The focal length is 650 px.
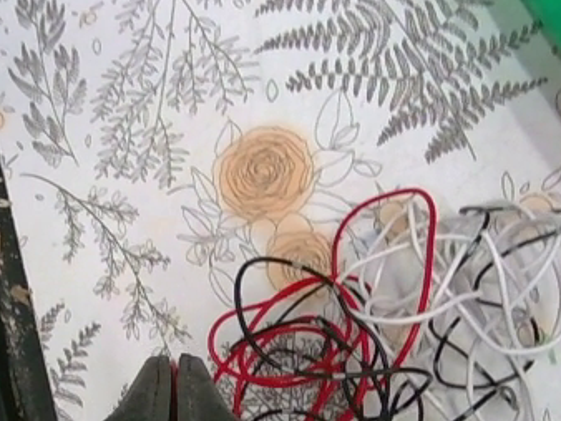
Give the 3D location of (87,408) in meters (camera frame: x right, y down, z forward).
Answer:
(-0.078, 0.080, 0.249)

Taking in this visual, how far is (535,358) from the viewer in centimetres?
22.4

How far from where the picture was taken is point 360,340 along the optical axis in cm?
23.6

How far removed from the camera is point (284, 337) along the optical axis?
243mm

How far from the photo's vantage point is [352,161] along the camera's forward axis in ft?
0.85

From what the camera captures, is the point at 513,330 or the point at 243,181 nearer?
the point at 513,330

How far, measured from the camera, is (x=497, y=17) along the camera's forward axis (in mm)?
266

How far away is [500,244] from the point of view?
0.24m

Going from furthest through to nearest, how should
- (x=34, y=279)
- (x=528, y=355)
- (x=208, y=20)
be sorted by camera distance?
1. (x=208, y=20)
2. (x=34, y=279)
3. (x=528, y=355)

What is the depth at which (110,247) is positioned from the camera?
27.0 cm

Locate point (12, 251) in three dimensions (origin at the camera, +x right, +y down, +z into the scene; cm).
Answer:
(-12.3, 1.8, 28.7)

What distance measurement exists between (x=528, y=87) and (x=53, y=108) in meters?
0.20

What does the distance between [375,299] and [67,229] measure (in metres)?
0.13

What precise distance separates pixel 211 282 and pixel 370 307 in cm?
6.2

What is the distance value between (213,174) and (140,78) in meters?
0.06

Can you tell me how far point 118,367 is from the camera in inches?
9.93

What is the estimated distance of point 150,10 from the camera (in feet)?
1.00

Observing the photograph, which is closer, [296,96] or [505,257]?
[505,257]

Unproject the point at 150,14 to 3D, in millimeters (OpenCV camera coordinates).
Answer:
(-60, -89, 303)

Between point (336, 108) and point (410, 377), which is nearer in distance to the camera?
point (410, 377)

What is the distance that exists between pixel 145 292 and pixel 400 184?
10.7 centimetres

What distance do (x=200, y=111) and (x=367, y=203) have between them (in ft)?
0.27

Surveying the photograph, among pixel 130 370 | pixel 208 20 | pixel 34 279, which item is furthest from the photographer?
pixel 208 20
